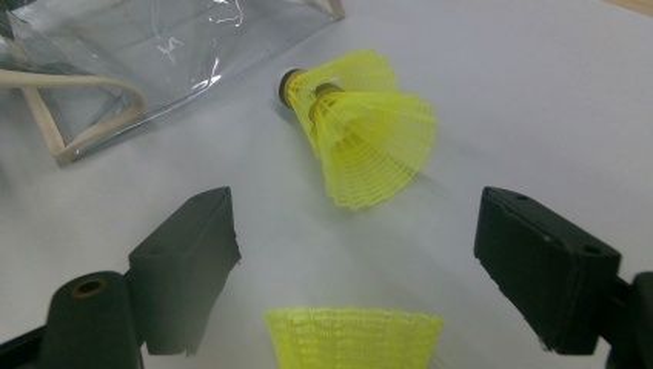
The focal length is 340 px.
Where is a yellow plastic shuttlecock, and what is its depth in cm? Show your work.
Position in the image: (368, 123)
Edges: (334, 61), (399, 189)
Size in pixels = sqrt((399 - 334)**2 + (189 - 61)**2) = 144 px
Actual size ~ 7.8 cm
Depth = focal length * actual size / size in pixels = 340 * 7.8 / 144 = 18.4 cm
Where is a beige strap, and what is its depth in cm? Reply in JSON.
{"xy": [19, 79], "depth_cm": 16.4}
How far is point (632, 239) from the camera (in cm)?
16.0
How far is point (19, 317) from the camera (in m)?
0.173
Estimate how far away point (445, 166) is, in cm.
19.5
